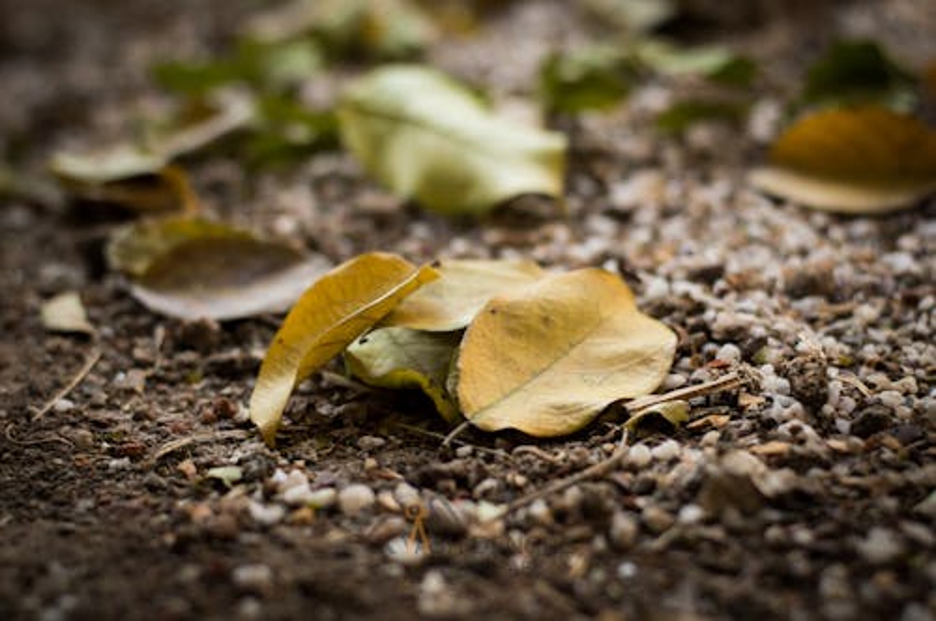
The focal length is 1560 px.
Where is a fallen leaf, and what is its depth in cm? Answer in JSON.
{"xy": [444, 143], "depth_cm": 51.9}
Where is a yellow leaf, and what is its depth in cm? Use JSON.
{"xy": [560, 354], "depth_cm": 40.6}
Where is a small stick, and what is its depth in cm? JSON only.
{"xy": [573, 479], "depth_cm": 37.5}
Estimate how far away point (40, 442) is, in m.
0.41
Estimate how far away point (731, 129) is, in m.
0.58
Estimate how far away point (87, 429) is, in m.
0.42
